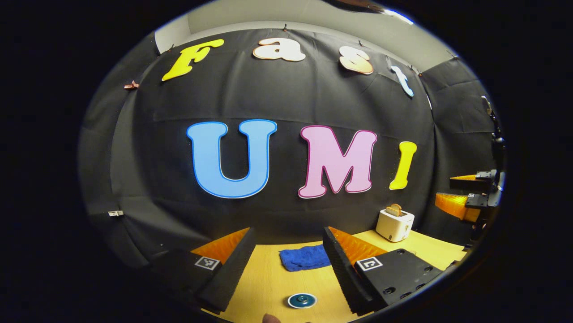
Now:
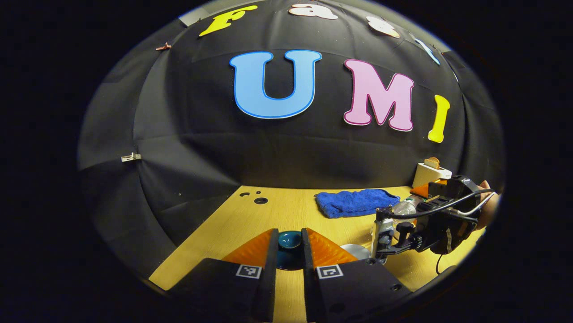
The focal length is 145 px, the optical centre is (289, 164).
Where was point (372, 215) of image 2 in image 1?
[329, 266]
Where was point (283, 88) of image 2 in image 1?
[239, 168]
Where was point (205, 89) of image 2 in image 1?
[168, 158]
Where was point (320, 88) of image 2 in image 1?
[275, 164]
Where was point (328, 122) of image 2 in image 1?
[284, 197]
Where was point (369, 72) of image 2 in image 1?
[327, 138]
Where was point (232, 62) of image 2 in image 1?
[189, 132]
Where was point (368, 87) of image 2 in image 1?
[324, 158]
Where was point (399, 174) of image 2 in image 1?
[362, 222]
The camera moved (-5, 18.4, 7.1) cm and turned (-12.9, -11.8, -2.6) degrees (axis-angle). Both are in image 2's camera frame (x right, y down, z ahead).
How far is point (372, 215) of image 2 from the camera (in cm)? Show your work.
Match in image 1: (329, 266)
Lens distortion: too large to triangulate
Estimated depth ≈ 41.4 cm
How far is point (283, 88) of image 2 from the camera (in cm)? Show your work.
Match in image 1: (239, 168)
Lens distortion: too large to triangulate
Estimated depth ≈ 42.4 cm
